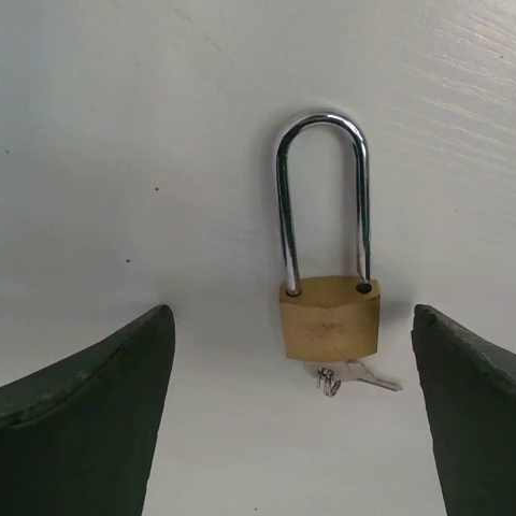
Q: hmm, the brass padlock at 329,303... left of my hand or right?
A: right
Q: How far forward is the silver shackle at 326,117, measured from the fingertips along where the gripper points (inches)?
A: 0.6 in
Q: The gripper needs to line up with the silver shackle at 326,117; what side-to-side move does that take (inches)?
A: right: 0.3 in
Q: From where this photo was taken, how far away is the brass padlock at 329,303 (inches)?
A: 5.4 in
